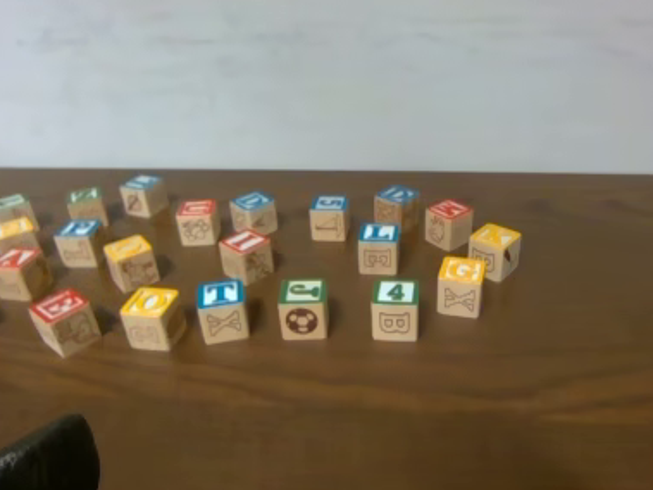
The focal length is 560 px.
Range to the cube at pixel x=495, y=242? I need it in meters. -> 0.422 m, roughly.
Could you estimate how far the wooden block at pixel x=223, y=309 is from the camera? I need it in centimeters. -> The depth is 36.6 cm.
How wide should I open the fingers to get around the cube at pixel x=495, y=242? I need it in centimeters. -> Close to 3.9 cm.
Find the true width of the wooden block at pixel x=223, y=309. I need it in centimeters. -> Looks like 3.1 cm.
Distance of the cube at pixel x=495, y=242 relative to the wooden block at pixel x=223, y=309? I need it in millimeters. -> My estimate is 204 mm.
